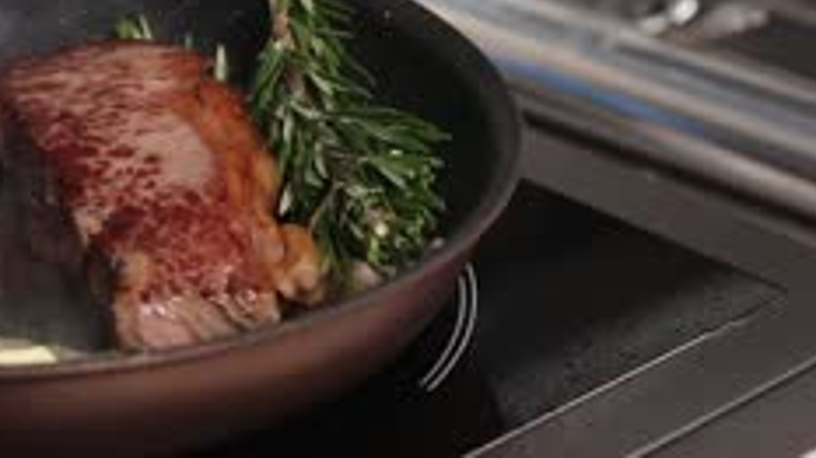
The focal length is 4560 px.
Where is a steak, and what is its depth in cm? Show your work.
Position in the image: (148, 190)
Edge pixels: (19, 61), (278, 319)
Size in pixels = √((278 - 19)² + (319 - 61)²) = 366 px
Real size ≈ 9.6 cm
Distance from the camera = focal length × real size / size in pixels = 4560 × 9.6 / 366 = 119.6 cm
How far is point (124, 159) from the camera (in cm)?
120.2
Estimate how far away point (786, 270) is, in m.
1.24
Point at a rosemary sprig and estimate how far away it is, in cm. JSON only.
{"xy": [341, 141], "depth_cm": 122.0}
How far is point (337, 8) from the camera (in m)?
1.27
